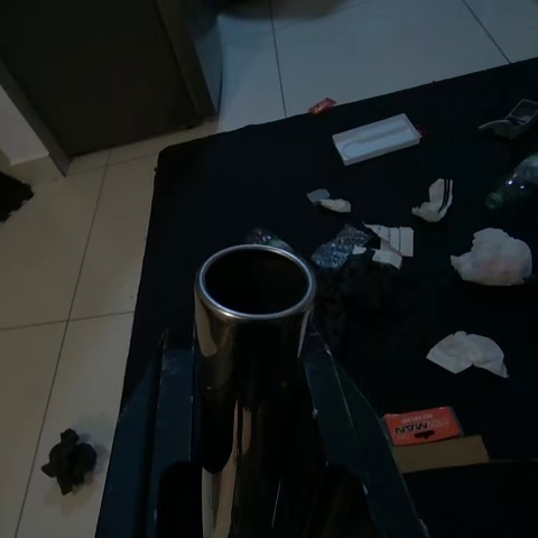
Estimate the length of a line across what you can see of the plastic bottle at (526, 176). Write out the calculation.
Actual size ≈ 4.3 cm
Opposite edges: (518, 165), (535, 187)
Size in the image = √((535 − 518)² + (187 − 165)²) = 28 px
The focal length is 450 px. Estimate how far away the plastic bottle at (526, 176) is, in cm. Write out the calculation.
Depth = focal length × actual size / size in the image = 450 × 4.3 / 28 = 69.1 cm
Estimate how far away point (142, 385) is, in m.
0.076
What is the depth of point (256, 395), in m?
0.073
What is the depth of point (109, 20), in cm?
92.0
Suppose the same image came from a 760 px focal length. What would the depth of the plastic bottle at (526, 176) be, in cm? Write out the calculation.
Depth = focal length × actual size / size in the image = 760 × 4.3 / 28 = 116.7 cm
